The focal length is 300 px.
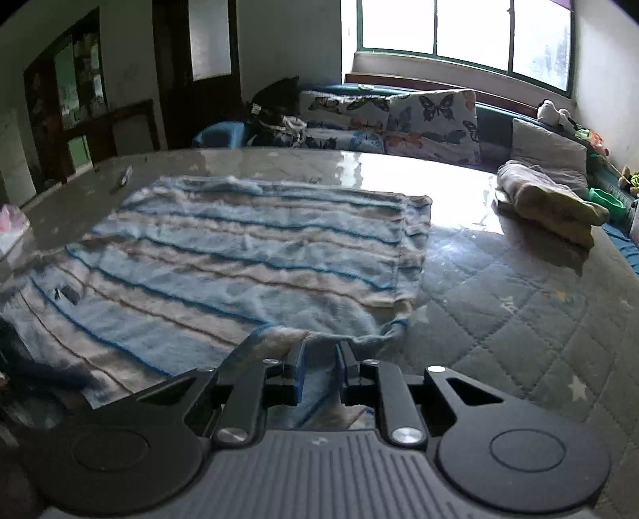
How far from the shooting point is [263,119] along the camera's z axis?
153.9 centimetres

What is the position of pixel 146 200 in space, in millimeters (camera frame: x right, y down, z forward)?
(-259, -92, 388)

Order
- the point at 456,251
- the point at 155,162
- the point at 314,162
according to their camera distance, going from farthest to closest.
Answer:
the point at 155,162, the point at 314,162, the point at 456,251

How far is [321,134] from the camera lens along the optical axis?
65.39 inches

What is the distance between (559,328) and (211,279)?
0.305m

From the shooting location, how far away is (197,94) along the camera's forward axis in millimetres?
2275

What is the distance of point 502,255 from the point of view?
0.271 metres

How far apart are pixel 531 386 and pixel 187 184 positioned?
1.606 feet

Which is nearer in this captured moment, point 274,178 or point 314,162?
point 274,178

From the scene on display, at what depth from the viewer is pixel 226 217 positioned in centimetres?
33.5

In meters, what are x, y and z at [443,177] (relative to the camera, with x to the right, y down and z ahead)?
(0.199, -0.135, 0.443)

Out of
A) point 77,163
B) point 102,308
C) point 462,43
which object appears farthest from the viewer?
point 77,163

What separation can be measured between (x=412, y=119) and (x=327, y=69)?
2.345ft

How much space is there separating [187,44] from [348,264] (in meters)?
2.988

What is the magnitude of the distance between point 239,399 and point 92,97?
3.990 meters

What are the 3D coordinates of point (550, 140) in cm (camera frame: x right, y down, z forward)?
(147.1, -78.9, 136.3)

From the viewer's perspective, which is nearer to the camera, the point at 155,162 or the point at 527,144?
the point at 155,162

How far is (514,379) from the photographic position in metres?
0.157

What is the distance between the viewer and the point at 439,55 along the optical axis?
2.045m

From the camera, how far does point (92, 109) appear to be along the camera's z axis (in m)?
2.028

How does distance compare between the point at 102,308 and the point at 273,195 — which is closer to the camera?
the point at 102,308

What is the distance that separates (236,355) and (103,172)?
0.694m

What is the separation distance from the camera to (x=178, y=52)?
2074mm
